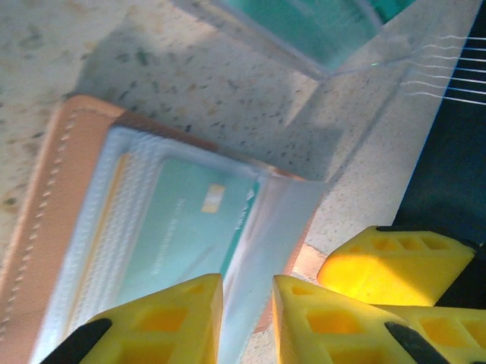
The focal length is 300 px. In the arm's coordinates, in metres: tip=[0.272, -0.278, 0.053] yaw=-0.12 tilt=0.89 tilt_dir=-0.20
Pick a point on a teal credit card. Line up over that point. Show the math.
Teal credit card: at (200, 208)
Where the gripper would land: (169, 237)
Offset right in the picture: about 0.018 m
Offset up in the picture: about 0.005 m
Picture right, in the arm's axes = (cos(yaw), sin(yaw)) = (cos(-0.12), sin(-0.12)) = (0.993, -0.120)
Picture up, in the arm's axes = (-sin(yaw), cos(yaw)) = (0.120, 0.993)
Move = offset right * picture right + offset up * picture up = 0.018 * (0.993, -0.120) + 0.005 * (0.120, 0.993) = (0.018, 0.003) m
New position = tip + move = (0.272, -0.278) + (0.018, 0.003) = (0.290, -0.275) m
Distance to move = sqrt(0.018^2 + 0.003^2) = 0.018 m
Lined up to begin with (within 0.02 m)? 0.018 < 0.02, so yes
